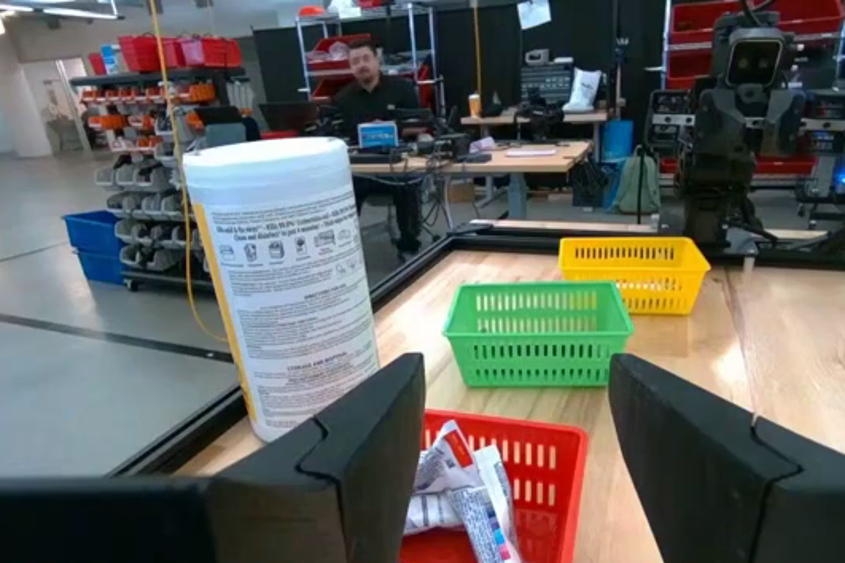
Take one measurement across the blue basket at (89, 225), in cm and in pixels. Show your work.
Real size ≈ 27.6 cm
Edge pixels: (90, 211), (96, 254)
Apparent size = √((96 − 90)² + (254 − 211)²) = 43 px
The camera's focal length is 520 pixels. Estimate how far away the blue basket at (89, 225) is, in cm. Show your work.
Depth = focal length × real size / apparent size = 520 × 27.6 / 43 = 333.8 cm
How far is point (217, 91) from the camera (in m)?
2.639
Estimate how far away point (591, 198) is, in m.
2.439
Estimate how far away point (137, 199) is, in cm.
296.1
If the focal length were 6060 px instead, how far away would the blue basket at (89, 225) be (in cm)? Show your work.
Depth = focal length × real size / apparent size = 6060 × 27.6 / 43 = 3889.7 cm
